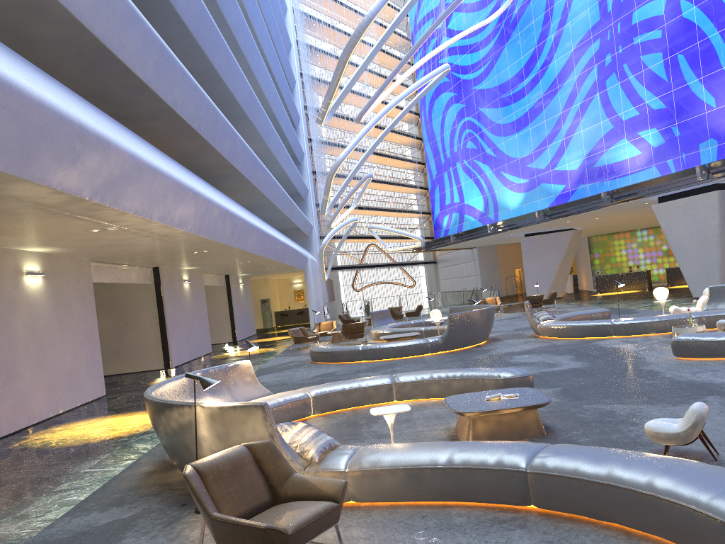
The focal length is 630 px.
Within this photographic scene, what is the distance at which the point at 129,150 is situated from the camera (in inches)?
357

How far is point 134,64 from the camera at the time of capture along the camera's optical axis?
417 inches

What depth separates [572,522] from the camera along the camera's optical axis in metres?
4.57

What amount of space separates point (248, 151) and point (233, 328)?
13779 mm

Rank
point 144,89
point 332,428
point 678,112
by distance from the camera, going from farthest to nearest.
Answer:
point 678,112 > point 144,89 > point 332,428

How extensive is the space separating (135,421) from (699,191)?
71.3 feet

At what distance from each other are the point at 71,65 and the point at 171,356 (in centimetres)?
1120

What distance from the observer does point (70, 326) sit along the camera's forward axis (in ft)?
46.4

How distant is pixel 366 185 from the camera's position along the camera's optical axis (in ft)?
117

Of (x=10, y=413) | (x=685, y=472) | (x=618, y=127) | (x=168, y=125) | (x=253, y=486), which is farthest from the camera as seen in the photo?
(x=618, y=127)

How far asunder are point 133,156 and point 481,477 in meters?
6.91

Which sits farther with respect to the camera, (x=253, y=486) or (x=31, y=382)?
(x=31, y=382)

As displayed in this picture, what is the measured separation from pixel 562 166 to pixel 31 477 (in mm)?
28456

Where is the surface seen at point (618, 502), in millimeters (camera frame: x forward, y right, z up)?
(4265, 1740, -1421)

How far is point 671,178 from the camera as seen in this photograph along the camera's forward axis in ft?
74.0

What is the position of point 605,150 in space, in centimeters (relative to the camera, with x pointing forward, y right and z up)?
(2800, 1085, 638)

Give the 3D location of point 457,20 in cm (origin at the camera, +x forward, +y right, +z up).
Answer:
(3963, 601, 1721)

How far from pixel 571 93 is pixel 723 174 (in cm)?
1111

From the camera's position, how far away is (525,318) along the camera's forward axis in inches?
976

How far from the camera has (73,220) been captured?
384 inches

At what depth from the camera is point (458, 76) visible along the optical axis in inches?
1589

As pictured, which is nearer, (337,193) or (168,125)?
(168,125)

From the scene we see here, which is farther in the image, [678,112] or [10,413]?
[678,112]
